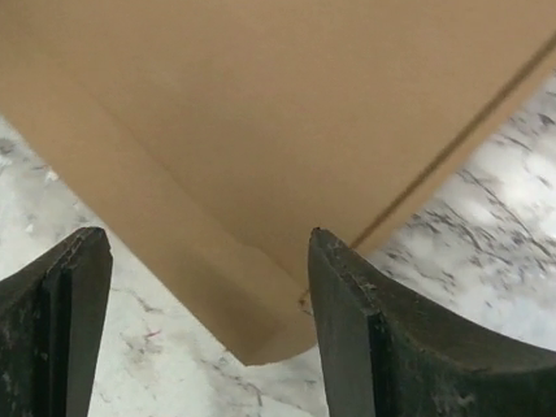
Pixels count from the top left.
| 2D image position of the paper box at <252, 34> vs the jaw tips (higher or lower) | higher |
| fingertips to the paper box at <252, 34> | 3.3 in |
